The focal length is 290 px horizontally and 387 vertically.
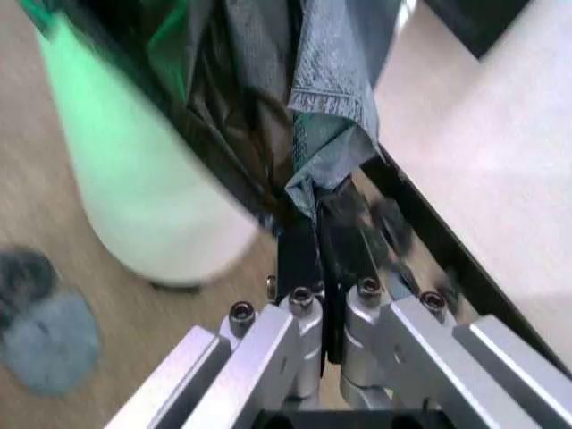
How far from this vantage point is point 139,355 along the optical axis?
0.27 meters

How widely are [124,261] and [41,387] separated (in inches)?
3.75

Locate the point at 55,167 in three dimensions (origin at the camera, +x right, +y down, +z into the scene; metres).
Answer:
(-0.239, -0.038, 0.306)

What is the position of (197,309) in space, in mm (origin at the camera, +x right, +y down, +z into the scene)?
(-89, 75, 307)

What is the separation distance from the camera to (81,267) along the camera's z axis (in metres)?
0.28

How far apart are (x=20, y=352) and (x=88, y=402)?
0.200 ft

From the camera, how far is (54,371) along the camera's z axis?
23.4cm

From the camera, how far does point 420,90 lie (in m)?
0.44

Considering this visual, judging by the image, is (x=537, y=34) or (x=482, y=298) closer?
(x=537, y=34)

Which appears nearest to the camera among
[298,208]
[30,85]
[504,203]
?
[298,208]

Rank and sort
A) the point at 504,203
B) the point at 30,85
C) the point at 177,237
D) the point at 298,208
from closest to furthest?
the point at 298,208, the point at 177,237, the point at 30,85, the point at 504,203

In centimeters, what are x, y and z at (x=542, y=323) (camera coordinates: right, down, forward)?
(41.4, 12.9, 45.2)

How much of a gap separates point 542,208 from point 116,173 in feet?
1.70

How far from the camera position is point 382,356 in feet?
0.28

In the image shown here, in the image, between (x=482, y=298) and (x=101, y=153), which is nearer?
(x=101, y=153)

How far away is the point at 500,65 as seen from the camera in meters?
0.37

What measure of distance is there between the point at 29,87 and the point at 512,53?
0.58 meters

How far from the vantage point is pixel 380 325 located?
84mm

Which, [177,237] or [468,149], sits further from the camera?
[468,149]

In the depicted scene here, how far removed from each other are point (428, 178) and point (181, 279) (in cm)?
40.2

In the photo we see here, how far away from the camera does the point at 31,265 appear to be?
259 mm

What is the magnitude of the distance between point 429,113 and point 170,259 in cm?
40.2

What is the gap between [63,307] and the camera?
10.03 inches
